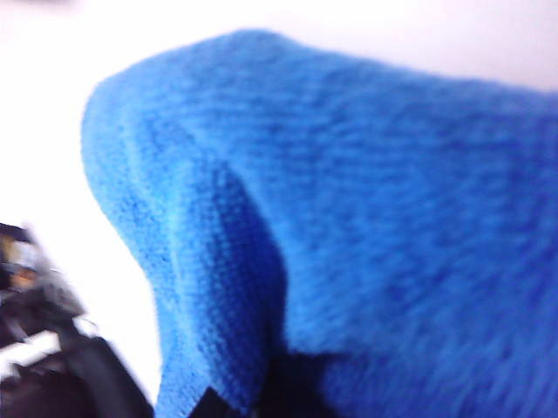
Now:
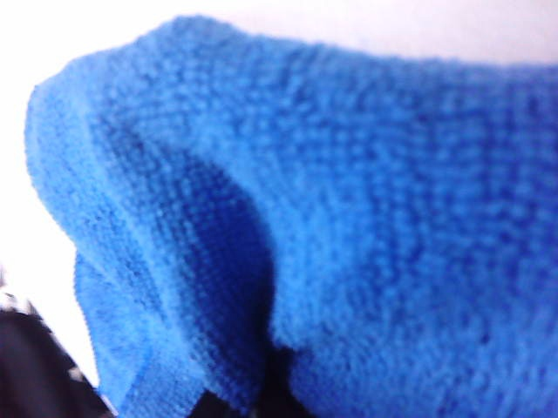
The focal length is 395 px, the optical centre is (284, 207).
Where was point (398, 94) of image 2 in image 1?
moved
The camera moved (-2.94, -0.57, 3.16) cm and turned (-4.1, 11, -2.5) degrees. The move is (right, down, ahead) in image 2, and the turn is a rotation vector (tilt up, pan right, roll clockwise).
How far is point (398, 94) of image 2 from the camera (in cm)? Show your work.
Same point in image 1: it moved, so can't triangulate
Estimated depth ≈ 6.1 cm
